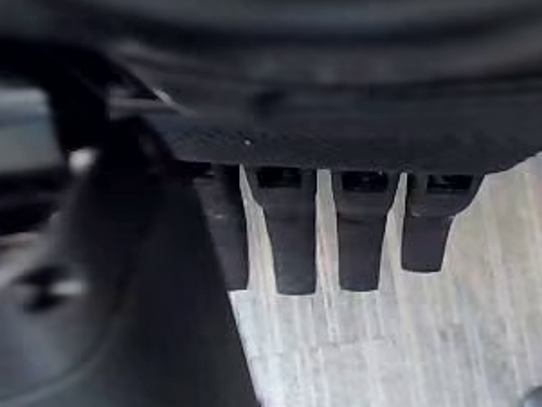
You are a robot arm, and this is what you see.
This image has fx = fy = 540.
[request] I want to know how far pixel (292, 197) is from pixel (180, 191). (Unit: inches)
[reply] I get 2.5 in.
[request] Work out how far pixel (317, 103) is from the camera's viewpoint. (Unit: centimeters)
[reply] It's 6.3 cm away.
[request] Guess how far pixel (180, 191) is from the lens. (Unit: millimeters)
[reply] The depth is 64 mm.
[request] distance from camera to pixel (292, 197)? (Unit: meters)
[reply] Depth: 0.125 m.
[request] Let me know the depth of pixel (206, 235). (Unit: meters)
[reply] Pixel (206, 235) sits about 0.066 m away.
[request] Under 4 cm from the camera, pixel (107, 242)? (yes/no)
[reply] no
